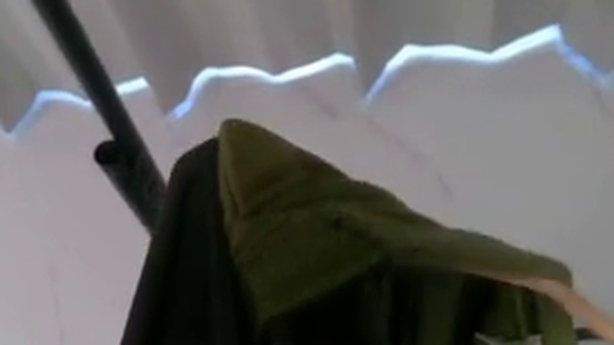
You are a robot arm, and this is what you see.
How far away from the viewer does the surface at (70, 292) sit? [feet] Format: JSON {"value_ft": 4.4}
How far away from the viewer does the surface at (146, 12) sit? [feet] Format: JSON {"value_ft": 4.4}
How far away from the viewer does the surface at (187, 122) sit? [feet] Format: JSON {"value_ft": 4.9}
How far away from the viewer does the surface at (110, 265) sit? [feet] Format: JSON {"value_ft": 4.4}
